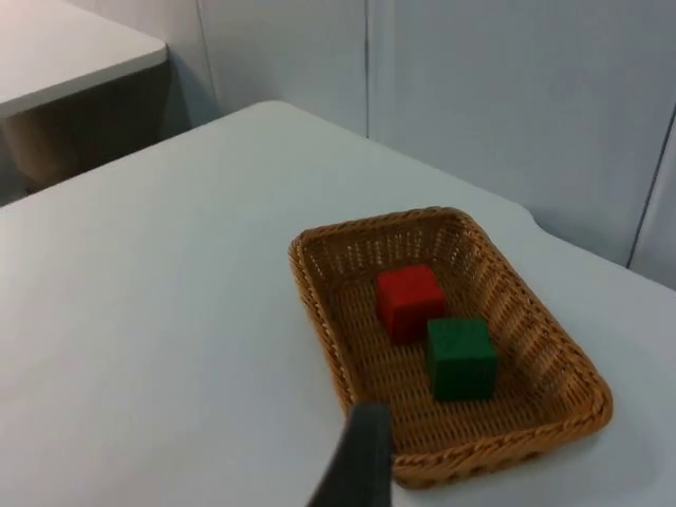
Q: Disregarding distance from the camera, which is smaller: the basket at (552, 398) or the green cube at (461, 358)?
A: the green cube
Q: Keeping the basket at (552, 398) where it is, which way must the red cube at (412, 300) be moved to reach it, right or left?
A: right
Q: Relative to the photo, should the basket at (552, 398) be pushed down or up so it arrives at the red cube at (412, 300)?
A: up
Q: For the green cube at (461, 358) to end up horizontally centred in the image, which way sideways does it need to move?
A: left
